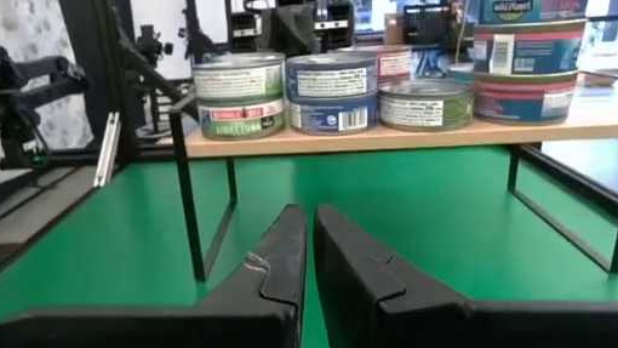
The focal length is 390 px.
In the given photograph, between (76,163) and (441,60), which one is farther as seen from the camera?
(441,60)

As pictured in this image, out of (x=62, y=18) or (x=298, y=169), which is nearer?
(x=298, y=169)

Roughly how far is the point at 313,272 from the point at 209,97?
7.88 inches

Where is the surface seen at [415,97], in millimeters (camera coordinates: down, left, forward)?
(-66, -90, 343)

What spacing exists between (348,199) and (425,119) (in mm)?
259

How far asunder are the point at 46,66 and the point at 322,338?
2.872ft

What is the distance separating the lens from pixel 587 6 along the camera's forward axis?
32.1 centimetres

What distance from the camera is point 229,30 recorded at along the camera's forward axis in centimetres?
60.8

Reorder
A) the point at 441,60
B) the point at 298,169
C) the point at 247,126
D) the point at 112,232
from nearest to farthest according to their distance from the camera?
the point at 247,126 → the point at 112,232 → the point at 298,169 → the point at 441,60

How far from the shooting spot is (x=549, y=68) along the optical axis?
0.331m

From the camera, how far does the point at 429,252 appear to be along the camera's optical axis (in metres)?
0.444

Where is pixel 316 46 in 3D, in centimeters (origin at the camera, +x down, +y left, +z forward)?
(-18.5, -1.1, 56.9)

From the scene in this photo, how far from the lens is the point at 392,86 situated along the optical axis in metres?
0.386

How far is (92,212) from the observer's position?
570mm

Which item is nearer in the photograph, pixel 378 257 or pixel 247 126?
pixel 378 257

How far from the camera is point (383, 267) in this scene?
7.1 cm

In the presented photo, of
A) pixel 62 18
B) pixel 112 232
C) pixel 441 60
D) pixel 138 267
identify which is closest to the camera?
pixel 138 267

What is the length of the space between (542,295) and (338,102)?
0.818ft

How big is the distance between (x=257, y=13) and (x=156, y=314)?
605 mm

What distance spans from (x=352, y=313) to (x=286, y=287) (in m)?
0.016

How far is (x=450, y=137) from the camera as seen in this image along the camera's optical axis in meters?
0.349

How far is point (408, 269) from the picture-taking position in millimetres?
70

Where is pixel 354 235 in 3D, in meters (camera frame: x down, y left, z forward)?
(0.013, -0.009, 0.085)
